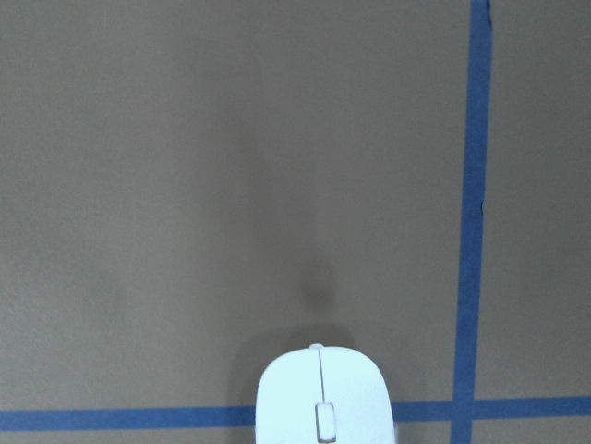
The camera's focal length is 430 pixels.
What depth does the camera see point (300, 62) at? Round it.
From the viewpoint of this photo, point (300, 62) is 0.18 m away.
From the camera, how far is point (25, 357)? Round it.
The estimated depth of point (25, 357) from the camera is 0.19 m.
How far off is point (570, 126) from whoever took this picture? Round it.
Seen from the camera, point (570, 126) lies at a depth of 0.19 m.
Depth to point (463, 267), please. Round it.
In this image, the depth of point (463, 267) is roughly 0.19 m.
